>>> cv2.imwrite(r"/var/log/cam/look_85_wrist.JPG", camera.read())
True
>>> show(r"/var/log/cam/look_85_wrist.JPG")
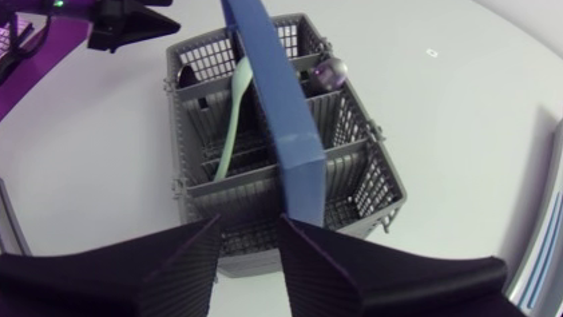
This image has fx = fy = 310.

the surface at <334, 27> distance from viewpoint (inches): 18.0
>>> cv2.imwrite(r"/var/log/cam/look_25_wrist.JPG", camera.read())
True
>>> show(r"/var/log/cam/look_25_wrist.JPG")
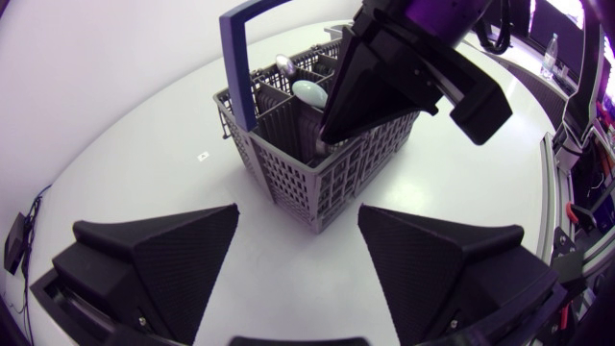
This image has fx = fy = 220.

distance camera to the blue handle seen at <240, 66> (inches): 5.1
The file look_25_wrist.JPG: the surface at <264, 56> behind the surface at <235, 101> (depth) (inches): 16.0
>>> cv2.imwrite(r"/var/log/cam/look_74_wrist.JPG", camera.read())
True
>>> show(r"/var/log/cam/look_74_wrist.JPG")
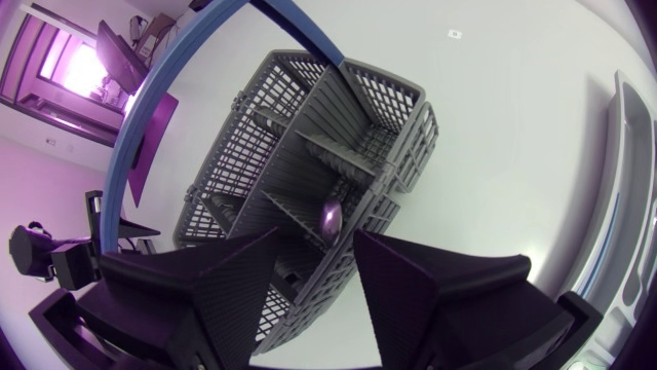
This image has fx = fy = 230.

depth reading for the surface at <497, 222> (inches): 6.8
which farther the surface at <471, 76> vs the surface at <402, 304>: surface at <471, 76>
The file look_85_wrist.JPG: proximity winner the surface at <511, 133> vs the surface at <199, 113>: surface at <199, 113>
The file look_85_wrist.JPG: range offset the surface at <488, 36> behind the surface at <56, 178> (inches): 3.7
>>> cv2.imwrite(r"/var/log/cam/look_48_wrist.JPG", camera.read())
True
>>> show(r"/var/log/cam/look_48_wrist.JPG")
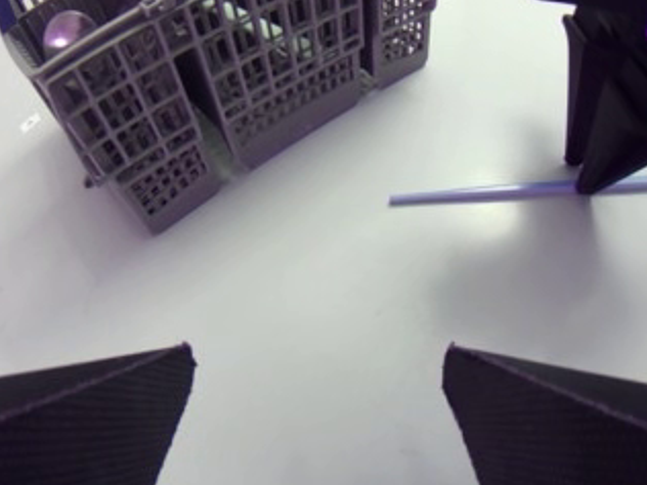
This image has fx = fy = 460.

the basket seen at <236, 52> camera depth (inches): 7.5
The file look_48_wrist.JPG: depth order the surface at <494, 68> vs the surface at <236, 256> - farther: surface at <494, 68>
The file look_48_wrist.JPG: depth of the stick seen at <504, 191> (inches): 9.1
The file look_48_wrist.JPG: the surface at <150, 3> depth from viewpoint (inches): 5.7
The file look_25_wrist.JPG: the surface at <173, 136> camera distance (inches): 14.4
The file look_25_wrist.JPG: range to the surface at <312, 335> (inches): 6.0
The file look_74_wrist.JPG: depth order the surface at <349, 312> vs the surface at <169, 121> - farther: surface at <169, 121>
